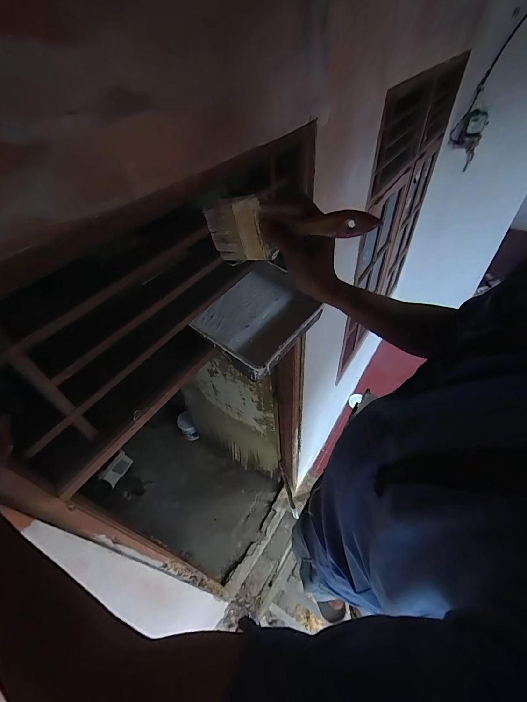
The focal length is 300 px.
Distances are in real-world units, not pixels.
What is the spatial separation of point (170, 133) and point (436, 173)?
2601mm

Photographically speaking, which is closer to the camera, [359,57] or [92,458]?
[92,458]

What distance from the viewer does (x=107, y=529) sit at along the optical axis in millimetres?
583

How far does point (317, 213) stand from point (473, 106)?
2627 millimetres

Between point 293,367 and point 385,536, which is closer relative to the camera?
point 385,536

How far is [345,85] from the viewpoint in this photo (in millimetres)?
717

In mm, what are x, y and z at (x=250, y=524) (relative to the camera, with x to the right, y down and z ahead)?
(-96, 1249, 2164)

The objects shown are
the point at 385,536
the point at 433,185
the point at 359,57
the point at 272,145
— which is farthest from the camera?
the point at 433,185

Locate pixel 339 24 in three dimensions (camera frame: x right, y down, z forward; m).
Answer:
(0.153, -0.652, 0.602)

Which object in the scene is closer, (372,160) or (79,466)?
(79,466)

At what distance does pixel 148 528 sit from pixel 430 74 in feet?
9.340

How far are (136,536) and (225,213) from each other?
0.715m

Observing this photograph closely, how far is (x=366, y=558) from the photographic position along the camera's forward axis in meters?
0.310

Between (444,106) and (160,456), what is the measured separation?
114.38 inches

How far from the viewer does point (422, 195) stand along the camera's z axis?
6.578ft

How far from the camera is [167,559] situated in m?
0.861

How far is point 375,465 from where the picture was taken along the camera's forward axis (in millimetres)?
301

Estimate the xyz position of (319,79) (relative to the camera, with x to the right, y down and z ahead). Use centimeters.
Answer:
(11.2, -54.2, 60.2)

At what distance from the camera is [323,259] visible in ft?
1.108

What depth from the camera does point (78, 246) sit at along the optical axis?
0.348 meters

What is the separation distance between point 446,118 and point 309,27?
1779 millimetres

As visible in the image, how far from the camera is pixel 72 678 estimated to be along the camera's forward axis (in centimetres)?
18.5

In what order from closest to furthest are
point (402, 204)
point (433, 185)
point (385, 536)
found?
point (385, 536)
point (402, 204)
point (433, 185)
